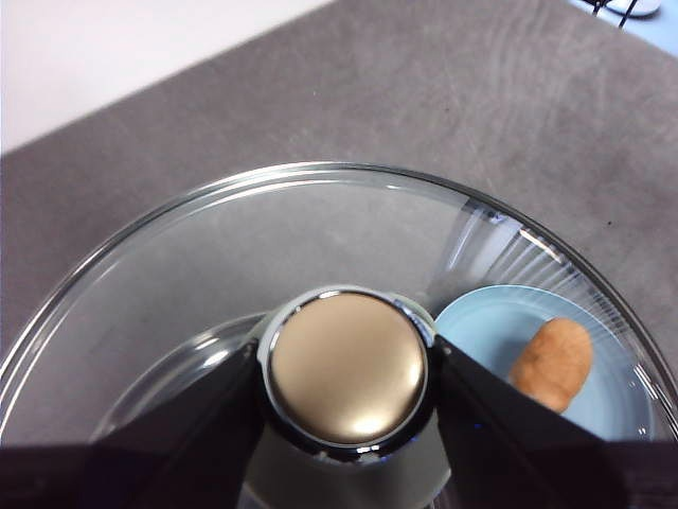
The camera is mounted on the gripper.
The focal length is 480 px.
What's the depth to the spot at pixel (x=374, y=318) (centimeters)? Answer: Approx. 11.2 cm.
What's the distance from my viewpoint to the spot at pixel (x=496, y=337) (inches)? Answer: Approx. 17.9 in.
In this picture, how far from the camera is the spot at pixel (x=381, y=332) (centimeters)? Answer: Approx. 11.0 cm.
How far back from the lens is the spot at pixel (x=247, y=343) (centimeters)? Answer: Approx. 12.6 cm.
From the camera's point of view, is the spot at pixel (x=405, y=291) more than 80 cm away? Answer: Nope.
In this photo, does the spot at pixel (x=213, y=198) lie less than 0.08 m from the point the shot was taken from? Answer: Nope.
